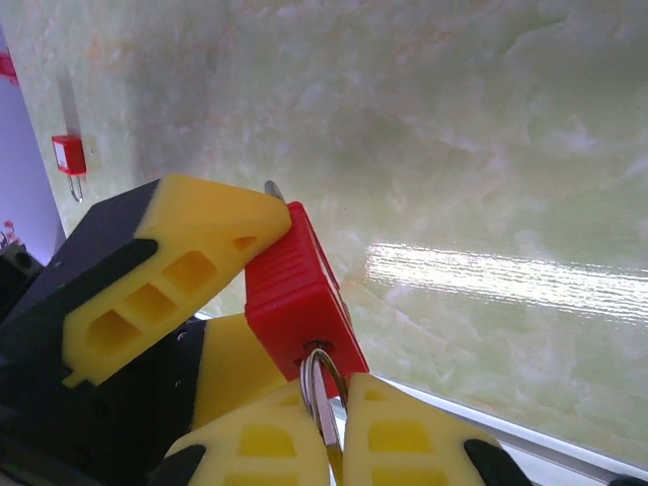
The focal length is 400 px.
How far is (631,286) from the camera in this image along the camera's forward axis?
0.182 m

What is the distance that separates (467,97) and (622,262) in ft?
0.355

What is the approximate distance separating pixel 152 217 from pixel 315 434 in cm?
6.1

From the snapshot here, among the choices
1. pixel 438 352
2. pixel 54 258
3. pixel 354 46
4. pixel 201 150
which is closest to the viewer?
pixel 54 258

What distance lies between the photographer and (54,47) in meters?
0.466

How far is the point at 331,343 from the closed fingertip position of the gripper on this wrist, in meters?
0.013

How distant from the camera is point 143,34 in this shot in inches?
13.93

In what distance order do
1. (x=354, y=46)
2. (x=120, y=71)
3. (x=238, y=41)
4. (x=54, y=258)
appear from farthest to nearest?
(x=120, y=71) > (x=238, y=41) > (x=354, y=46) > (x=54, y=258)

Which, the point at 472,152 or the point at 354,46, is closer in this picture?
the point at 472,152

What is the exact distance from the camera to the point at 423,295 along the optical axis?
0.828 feet

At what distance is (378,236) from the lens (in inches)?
10.27

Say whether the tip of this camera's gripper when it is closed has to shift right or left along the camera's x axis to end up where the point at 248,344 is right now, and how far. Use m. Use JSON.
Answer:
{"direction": "left", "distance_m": 0.029}

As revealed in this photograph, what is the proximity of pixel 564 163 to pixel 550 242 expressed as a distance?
4.0 centimetres

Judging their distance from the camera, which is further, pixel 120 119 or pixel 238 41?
pixel 120 119

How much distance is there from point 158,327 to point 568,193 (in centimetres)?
18.6

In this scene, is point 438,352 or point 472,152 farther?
point 438,352

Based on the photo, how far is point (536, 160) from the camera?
0.191 metres

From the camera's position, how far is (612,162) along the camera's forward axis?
0.568 feet

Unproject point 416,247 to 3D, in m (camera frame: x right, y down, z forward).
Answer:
(0.056, 0.002, 0.246)

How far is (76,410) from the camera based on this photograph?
0.111 meters

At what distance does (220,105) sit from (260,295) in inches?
10.52

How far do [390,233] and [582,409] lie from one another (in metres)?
0.144

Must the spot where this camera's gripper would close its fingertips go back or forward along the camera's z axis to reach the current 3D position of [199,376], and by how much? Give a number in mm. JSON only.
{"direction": "forward", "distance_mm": 45}

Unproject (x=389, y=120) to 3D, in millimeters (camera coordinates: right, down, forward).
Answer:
(37, -72, 232)

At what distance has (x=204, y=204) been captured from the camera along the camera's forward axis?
10.2 centimetres

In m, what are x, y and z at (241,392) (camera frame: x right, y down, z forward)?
(-0.027, 0.047, 0.124)

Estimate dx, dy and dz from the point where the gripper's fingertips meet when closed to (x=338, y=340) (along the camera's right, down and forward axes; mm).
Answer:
(1, -13, 3)
